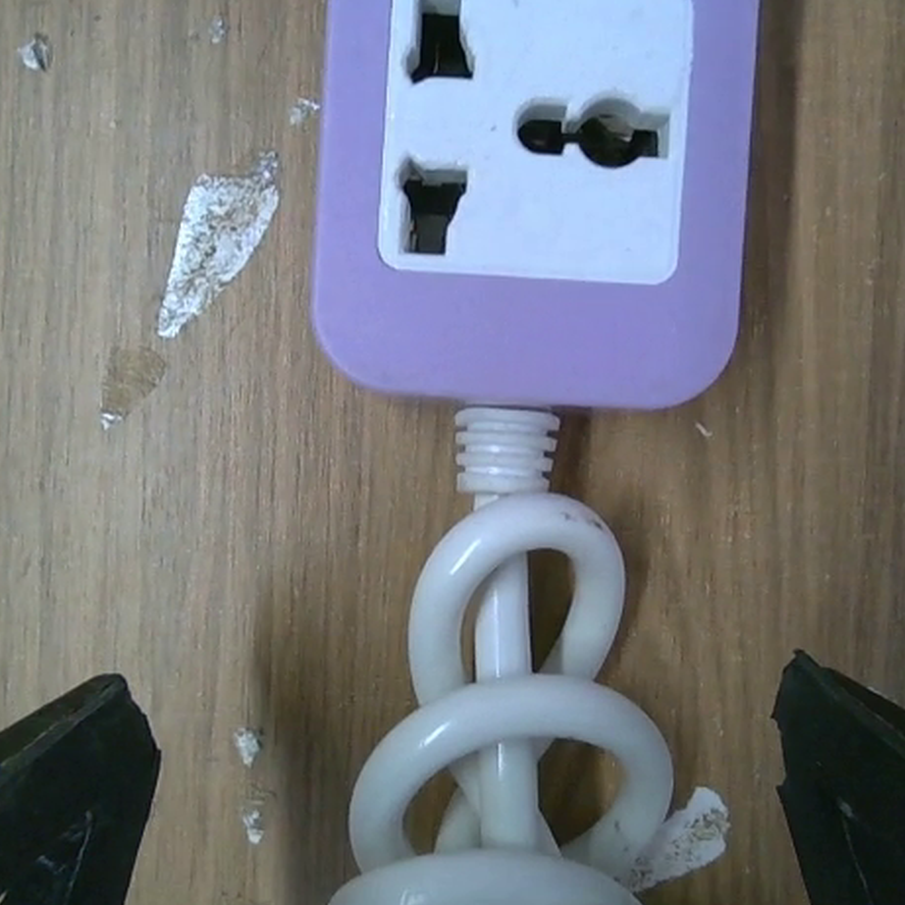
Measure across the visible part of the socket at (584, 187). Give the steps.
Real size: about 4.8 cm
Edge pixels: (320, 174), (744, 196)
Size in the image = sqrt((744 - 320)^2 + (196 - 174)^2) = 425 px
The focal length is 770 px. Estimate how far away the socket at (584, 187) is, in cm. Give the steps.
Distance = focal length * real size / size in the image = 770 * 4.8 / 425 = 8.7 cm
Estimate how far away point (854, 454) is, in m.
0.116
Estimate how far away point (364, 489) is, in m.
0.118
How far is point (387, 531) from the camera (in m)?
0.118
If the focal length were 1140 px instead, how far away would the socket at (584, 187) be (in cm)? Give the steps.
Distance = focal length * real size / size in the image = 1140 * 4.8 / 425 = 12.9 cm
